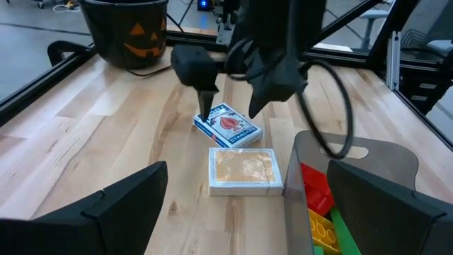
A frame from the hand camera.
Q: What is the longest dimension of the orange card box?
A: 92 millimeters
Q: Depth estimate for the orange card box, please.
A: 297 millimeters
